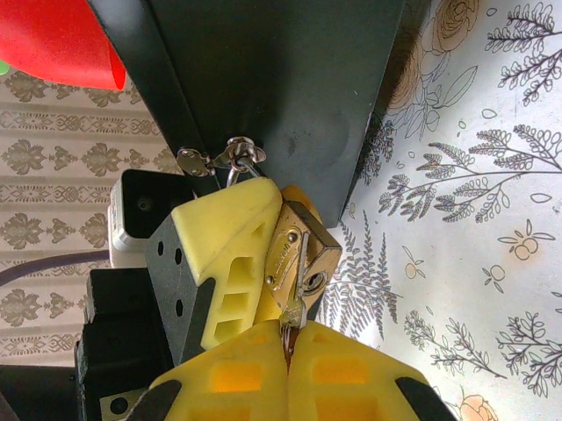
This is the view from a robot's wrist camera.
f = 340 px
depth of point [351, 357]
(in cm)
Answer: 7.2 centimetres.
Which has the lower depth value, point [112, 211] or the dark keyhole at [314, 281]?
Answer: The dark keyhole at [314, 281].
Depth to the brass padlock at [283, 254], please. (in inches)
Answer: 4.4 inches.
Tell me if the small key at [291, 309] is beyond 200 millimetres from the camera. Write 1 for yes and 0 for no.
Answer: 0
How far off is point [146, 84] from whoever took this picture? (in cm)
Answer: 11.5 centimetres.
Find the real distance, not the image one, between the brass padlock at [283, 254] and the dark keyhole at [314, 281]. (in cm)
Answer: 1.3 centimetres.
